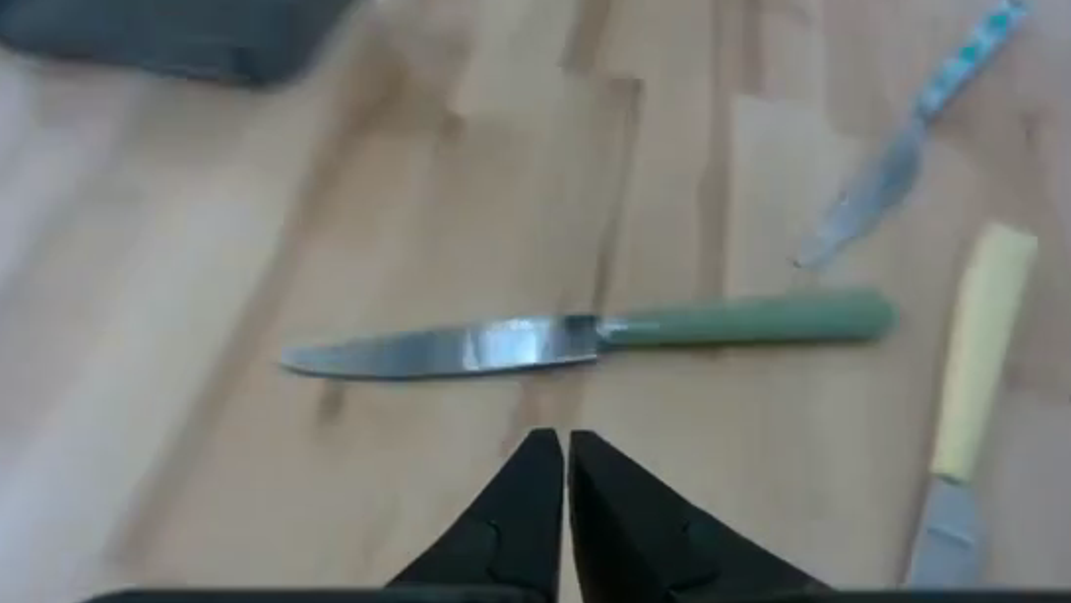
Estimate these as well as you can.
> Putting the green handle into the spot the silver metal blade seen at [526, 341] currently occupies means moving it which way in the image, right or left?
Left
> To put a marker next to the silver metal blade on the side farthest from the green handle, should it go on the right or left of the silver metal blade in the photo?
Left
